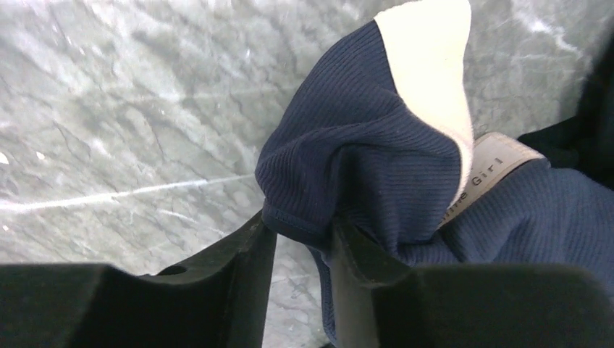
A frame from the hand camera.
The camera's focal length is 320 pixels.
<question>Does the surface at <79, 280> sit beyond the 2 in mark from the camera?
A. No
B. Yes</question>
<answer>A. No</answer>
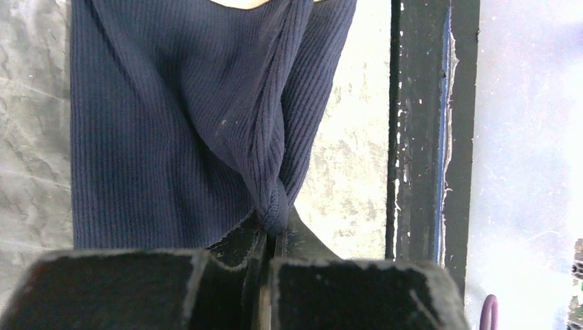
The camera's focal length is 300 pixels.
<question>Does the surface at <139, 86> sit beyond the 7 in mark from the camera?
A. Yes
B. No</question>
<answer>B. No</answer>
